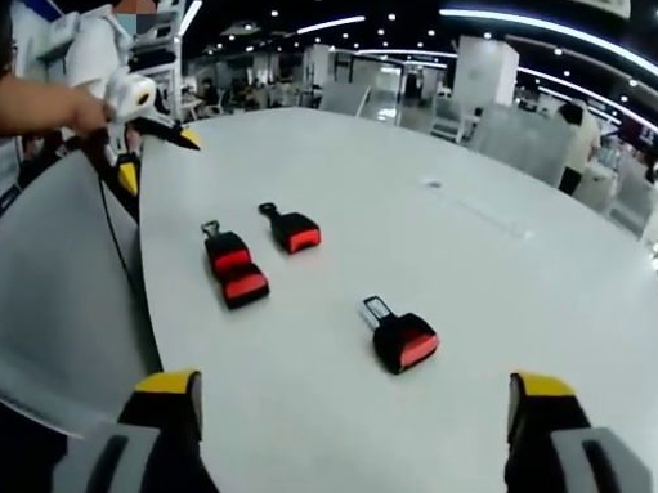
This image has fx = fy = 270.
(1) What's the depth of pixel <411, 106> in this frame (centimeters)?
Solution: 478.9 cm
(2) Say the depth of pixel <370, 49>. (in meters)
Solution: 5.510 m
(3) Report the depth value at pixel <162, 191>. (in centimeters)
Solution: 54.5 cm
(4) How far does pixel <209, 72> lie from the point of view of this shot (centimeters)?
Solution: 506.2 cm
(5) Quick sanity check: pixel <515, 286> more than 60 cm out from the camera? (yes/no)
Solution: no
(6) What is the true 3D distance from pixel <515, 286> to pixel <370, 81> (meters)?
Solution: 5.765 m
